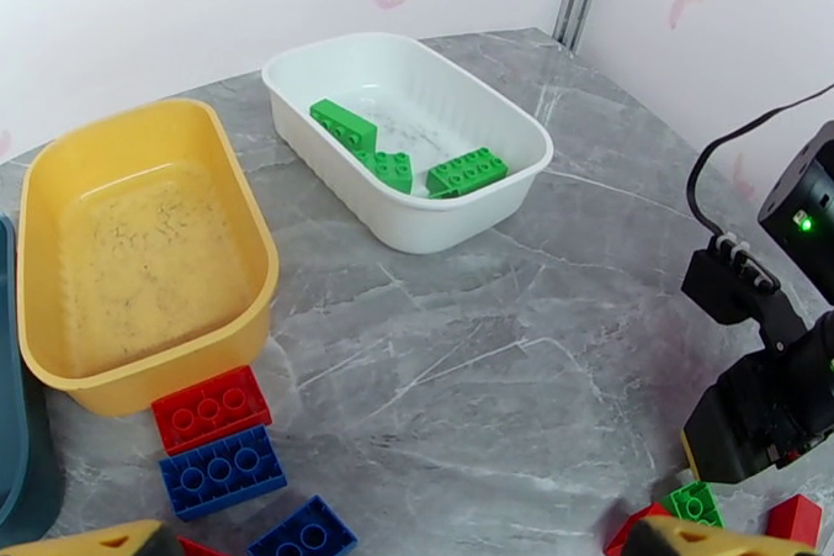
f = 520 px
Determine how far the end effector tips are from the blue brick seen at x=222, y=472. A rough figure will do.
20 centimeters
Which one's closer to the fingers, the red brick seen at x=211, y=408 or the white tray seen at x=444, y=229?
the red brick
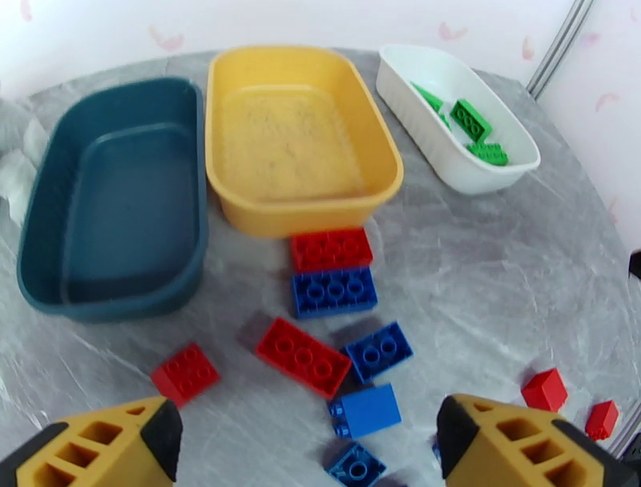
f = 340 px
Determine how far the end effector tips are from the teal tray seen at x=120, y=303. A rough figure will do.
15 centimeters
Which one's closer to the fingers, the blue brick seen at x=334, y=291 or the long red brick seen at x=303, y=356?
the long red brick
